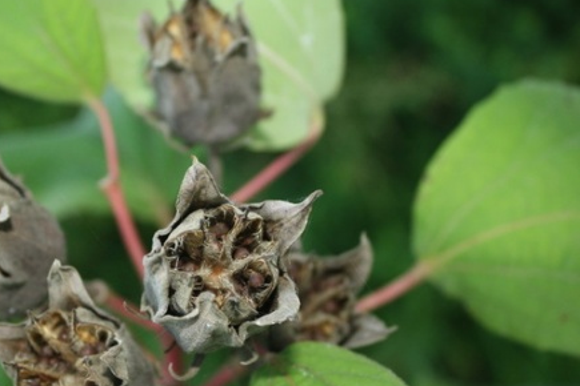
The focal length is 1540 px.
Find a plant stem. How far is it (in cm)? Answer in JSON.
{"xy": [116, 188], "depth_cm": 26.0}
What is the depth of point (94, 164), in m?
0.327
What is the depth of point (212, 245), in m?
0.205
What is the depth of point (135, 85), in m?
0.268
